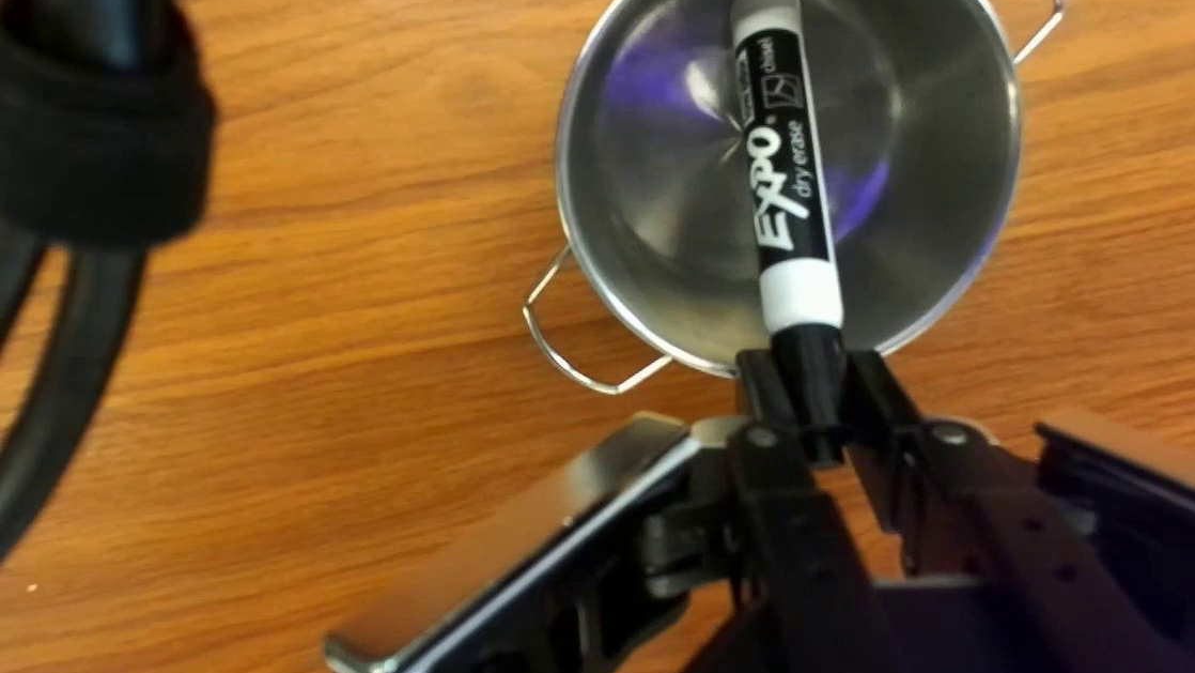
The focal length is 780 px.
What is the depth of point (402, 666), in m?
0.081
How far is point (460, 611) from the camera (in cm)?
8.9
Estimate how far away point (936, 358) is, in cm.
25.0
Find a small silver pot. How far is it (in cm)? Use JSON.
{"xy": [914, 62], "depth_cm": 19.6}
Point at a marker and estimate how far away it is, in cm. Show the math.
Location: (800, 281)
Endpoints: (754, 210), (825, 201)
Size in pixels = √((825 - 754)² + (210 - 201)²) = 72 px
Physical size ≈ 1.7 cm
Distance from the camera = focal length × physical size / size in pixels = 780 × 1.7 / 72 = 18.4 cm
